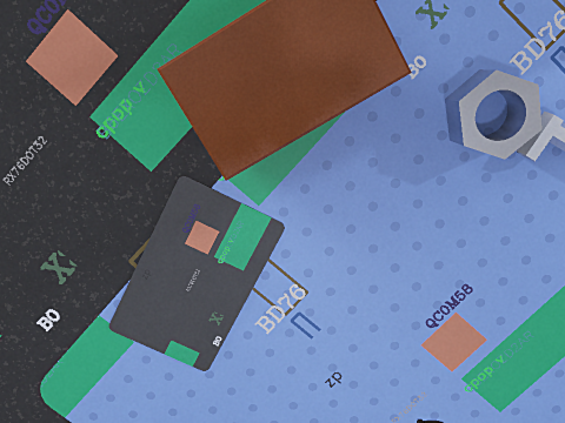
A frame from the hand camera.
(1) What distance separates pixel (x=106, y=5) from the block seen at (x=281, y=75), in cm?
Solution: 10.0 cm
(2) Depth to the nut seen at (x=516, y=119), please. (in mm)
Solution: 239 mm
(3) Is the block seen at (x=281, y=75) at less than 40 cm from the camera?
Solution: yes
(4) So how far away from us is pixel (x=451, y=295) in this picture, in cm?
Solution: 26.9 cm
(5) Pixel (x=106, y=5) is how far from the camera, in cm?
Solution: 22.6 cm
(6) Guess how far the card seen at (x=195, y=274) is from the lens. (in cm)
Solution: 25.8 cm
